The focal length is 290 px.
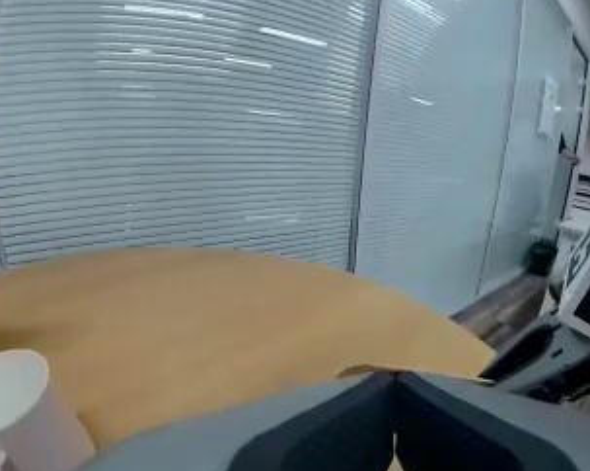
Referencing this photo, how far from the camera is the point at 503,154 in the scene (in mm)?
1399

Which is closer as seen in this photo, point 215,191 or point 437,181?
point 215,191

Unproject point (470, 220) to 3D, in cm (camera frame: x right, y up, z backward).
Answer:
(95.4, 8.2, -142.1)

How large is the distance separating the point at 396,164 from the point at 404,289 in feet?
2.00

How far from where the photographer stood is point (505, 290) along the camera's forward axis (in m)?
1.85

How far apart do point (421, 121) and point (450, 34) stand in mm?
435

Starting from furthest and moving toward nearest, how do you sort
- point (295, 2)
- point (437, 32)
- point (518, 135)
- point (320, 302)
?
point (518, 135) > point (437, 32) > point (295, 2) > point (320, 302)

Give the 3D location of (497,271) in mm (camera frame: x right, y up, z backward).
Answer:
(1447, -277, -1783)

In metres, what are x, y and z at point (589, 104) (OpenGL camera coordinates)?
(3.068, 1.505, -1.976)

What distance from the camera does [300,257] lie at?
3.382 feet

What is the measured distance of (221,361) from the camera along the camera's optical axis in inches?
13.76

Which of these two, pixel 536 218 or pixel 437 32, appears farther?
pixel 536 218

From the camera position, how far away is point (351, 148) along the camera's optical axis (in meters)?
0.98

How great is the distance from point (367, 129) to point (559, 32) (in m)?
2.10

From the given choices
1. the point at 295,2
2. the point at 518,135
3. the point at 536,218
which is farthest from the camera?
the point at 536,218

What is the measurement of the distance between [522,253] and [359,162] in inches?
77.18

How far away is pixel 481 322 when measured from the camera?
1.55m

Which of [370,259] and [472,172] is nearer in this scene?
[370,259]

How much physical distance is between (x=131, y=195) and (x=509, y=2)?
194.0cm

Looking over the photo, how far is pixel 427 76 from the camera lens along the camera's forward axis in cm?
100.6

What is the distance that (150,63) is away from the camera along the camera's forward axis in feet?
2.16

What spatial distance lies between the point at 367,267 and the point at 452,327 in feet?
2.62

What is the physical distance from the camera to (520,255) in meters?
1.95
